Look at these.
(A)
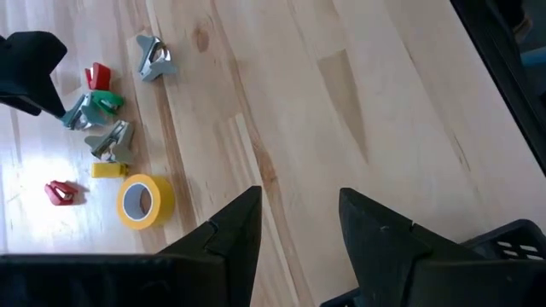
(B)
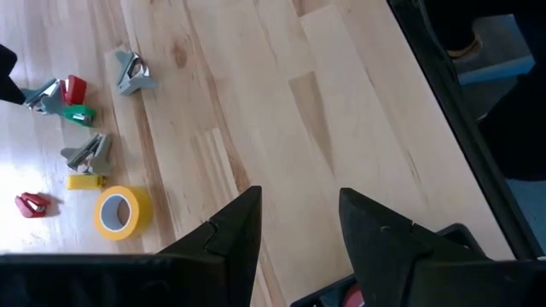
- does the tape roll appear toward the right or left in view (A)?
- Left
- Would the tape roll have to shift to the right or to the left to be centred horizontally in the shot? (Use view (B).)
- Right
